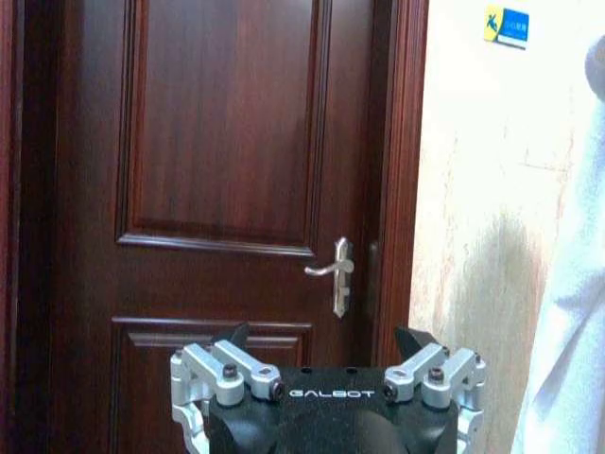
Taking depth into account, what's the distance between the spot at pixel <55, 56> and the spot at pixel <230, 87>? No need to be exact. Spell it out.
Thirty-four centimetres
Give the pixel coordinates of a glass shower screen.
Not in the image
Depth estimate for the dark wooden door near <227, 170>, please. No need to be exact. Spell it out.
Seventy centimetres
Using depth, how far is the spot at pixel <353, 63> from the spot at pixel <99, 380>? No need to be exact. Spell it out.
Seventy-nine centimetres
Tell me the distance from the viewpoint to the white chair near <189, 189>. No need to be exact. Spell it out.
Not in frame
